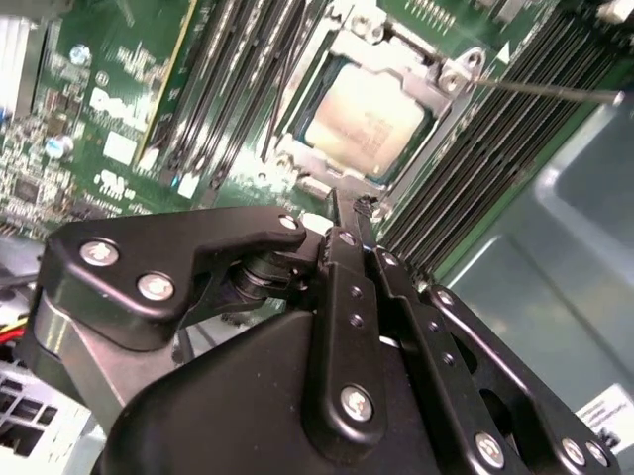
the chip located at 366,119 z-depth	17.4cm
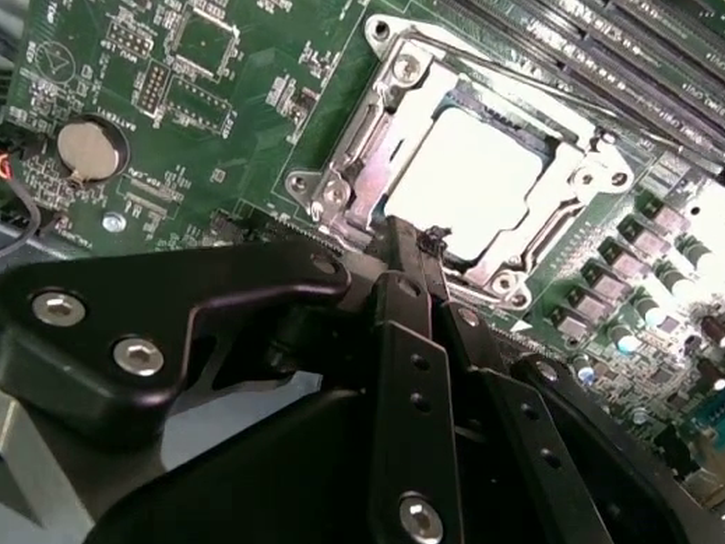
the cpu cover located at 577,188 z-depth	18.5cm
